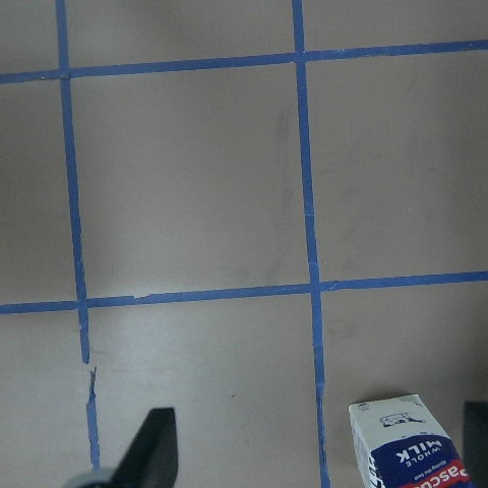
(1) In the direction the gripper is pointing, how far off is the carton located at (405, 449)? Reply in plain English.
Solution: The carton located at (405, 449) lies ahead of the gripper tips, along the gripper axis, by 8.2 inches.
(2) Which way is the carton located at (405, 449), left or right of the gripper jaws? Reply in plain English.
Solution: To center on the carton located at (405, 449), the arm must translate right.
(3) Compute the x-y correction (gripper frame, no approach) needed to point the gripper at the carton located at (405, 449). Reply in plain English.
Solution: In the gripper frame, pointing the fingers straight at the carton located at (405, 449) calls for a shift of 3.4 inches right and 5.0 inches down.
